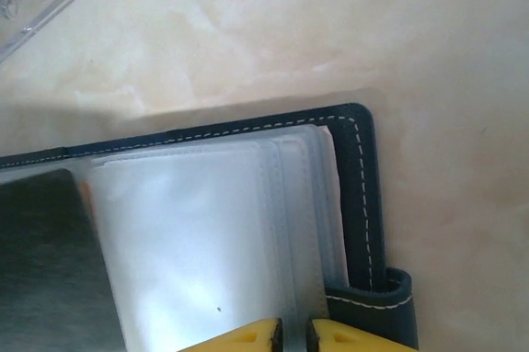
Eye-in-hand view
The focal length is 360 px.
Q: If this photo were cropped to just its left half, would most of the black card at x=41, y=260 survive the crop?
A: Yes.
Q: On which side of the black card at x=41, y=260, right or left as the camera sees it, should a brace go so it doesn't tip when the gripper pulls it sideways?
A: Right.
